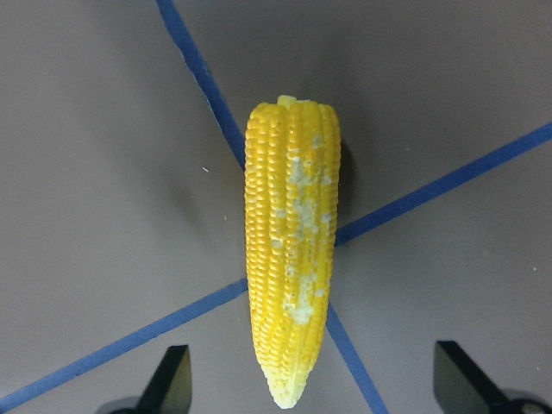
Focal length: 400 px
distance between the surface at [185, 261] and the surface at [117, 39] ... 138 millimetres
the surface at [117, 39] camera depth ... 231 millimetres
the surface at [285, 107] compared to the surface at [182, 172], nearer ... the surface at [285, 107]
